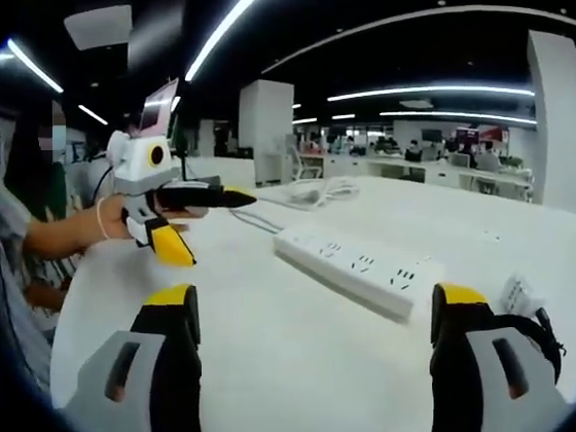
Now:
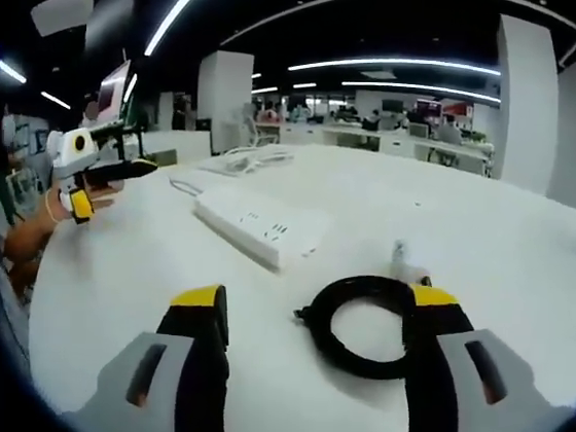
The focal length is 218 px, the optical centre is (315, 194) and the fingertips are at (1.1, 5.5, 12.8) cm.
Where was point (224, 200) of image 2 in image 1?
[313, 238]
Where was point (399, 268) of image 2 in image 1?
[522, 305]
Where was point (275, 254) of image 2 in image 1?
[406, 305]
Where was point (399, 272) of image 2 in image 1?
[521, 308]
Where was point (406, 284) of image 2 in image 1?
[529, 318]
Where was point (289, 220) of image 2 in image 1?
[410, 265]
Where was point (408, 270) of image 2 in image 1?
[531, 305]
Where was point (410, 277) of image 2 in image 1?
[531, 311]
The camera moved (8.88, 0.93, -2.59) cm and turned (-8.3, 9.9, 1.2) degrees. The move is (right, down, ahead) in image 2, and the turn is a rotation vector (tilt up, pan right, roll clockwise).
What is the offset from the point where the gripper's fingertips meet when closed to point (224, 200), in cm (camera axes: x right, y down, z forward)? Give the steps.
In image 1: (313, 238)
Lens distortion: too large to triangulate
Estimated depth ~ 29.4 cm
Right of the camera ~ -13.0 cm
Down from the camera ~ 0.8 cm
Offset = (right, down, depth) - fingertips = (-13.0, 0.8, 29.4) - (1.1, 5.5, 12.8) = (-14.1, -4.7, 16.6) cm
If I closed now, would that point be between the fingertips? no
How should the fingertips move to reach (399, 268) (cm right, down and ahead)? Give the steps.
In image 1: (522, 305)
Lens distortion: too large to triangulate
Estimated depth ~ 17.4 cm
Right of the camera ~ 7.5 cm
Down from the camera ~ 6.6 cm
Offset = (right, down, depth) - fingertips = (7.5, 6.6, 17.4) - (1.1, 5.5, 12.8) = (6.4, 1.1, 4.6) cm
If I closed now, would that point be between the fingertips? no
